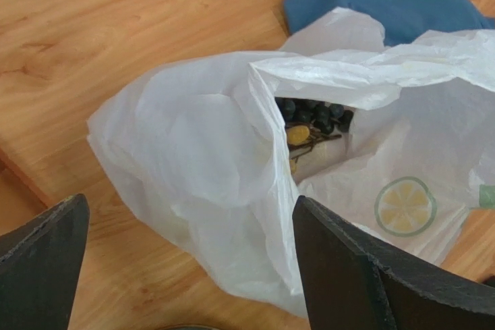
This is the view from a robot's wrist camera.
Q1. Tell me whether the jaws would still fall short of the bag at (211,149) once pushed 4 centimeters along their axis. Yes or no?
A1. yes

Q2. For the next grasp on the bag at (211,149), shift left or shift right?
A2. right

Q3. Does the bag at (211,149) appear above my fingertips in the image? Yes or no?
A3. yes

